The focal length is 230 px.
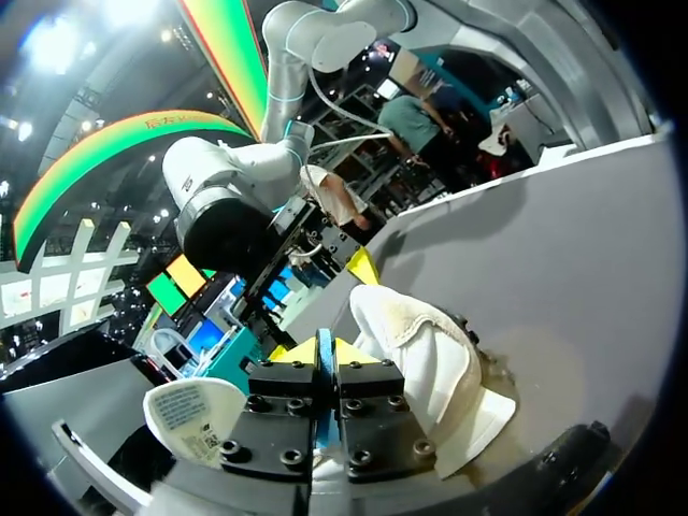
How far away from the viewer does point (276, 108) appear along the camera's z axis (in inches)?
18.67

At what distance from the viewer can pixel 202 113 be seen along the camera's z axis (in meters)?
3.63

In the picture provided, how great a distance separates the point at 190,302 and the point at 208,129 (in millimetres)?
4953

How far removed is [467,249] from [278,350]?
10.55 inches

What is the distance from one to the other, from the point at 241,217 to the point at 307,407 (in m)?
0.15

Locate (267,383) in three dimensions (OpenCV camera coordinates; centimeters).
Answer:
(-2.5, 4.5, 6.9)

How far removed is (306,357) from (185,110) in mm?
5666

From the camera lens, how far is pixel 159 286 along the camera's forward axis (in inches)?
208.68

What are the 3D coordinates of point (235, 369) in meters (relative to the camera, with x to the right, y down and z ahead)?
(-0.209, 0.233, 0.400)

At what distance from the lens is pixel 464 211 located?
0.38 m

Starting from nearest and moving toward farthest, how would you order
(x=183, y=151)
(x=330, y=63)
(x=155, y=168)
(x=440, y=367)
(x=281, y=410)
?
(x=281, y=410) < (x=440, y=367) < (x=183, y=151) < (x=330, y=63) < (x=155, y=168)

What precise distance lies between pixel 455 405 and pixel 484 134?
2.87 m

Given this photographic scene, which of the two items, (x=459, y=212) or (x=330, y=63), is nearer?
(x=330, y=63)

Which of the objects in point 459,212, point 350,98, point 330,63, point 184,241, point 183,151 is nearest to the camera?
point 184,241

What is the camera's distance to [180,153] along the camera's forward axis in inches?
9.85

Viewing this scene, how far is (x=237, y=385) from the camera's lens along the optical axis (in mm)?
360

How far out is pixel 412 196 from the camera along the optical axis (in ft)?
8.15

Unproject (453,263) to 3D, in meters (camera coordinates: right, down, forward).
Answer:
(0.162, 0.009, 0.288)

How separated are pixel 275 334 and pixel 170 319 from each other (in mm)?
7451

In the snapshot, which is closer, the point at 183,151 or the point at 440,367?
the point at 440,367

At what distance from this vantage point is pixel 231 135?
439.5cm

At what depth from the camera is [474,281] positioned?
22.1 centimetres

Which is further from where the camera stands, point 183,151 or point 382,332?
point 183,151
